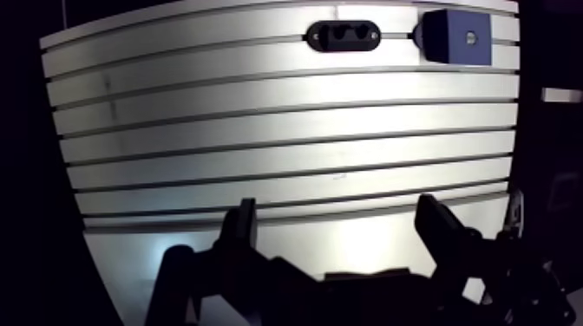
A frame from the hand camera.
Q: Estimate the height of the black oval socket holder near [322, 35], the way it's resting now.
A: It's 0.023 metres tall.
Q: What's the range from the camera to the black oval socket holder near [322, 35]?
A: It's roughly 0.421 metres from the lens.
